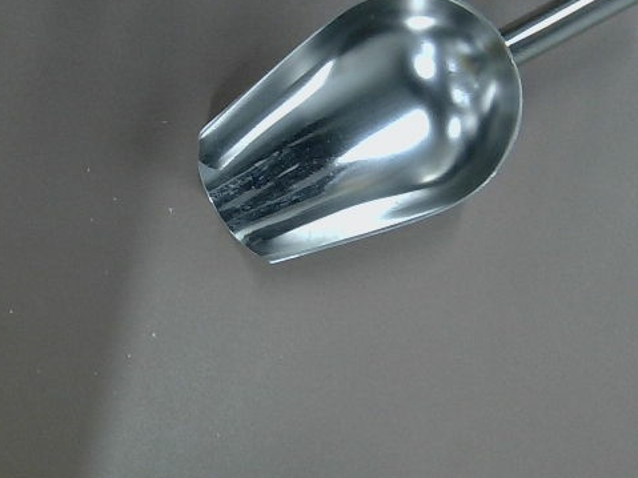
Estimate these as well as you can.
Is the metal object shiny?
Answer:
Yes, its surface shows bright reflections.
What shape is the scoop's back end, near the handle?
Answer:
It is rounded.
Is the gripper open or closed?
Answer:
I can't tell, because no gripper is visible in the photo.
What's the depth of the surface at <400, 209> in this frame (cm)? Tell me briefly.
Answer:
The camera is 28.6 cm from the surface at <400, 209>.
